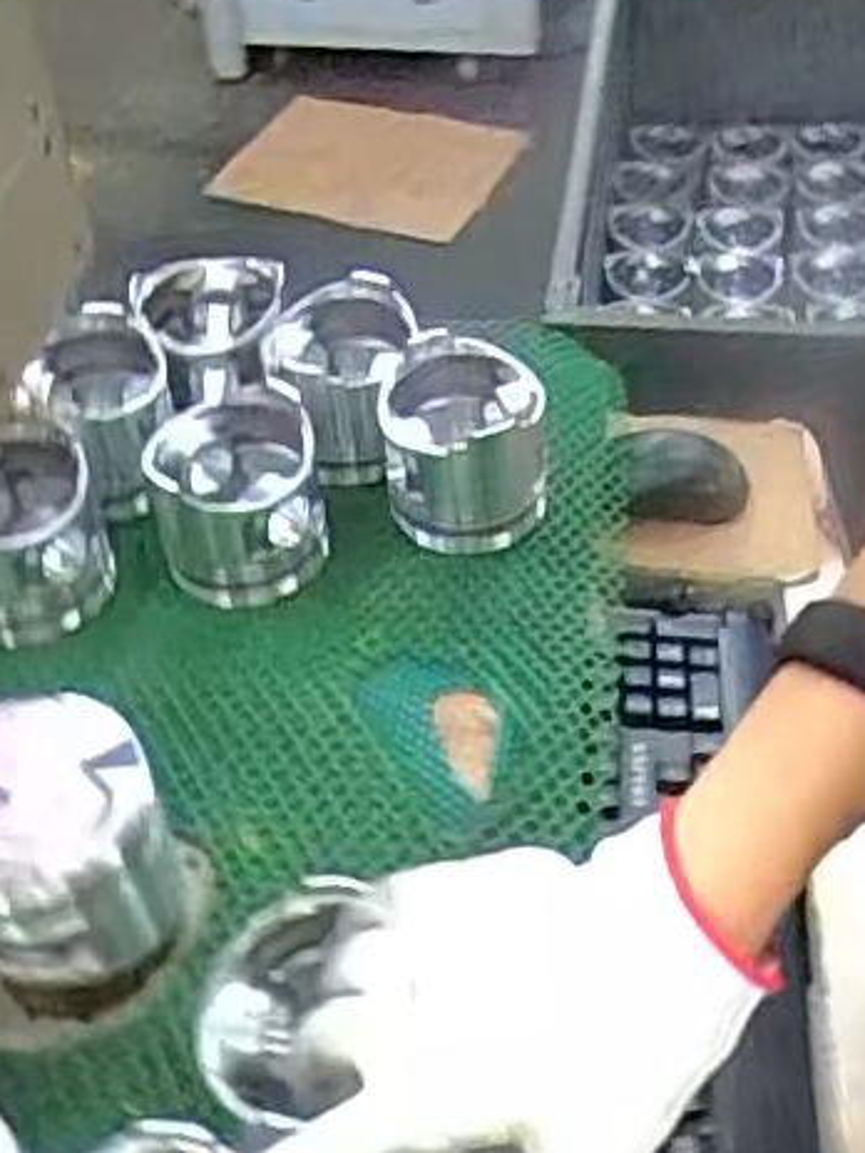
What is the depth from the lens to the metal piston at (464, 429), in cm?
79.4
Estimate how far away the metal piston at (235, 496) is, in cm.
77.9
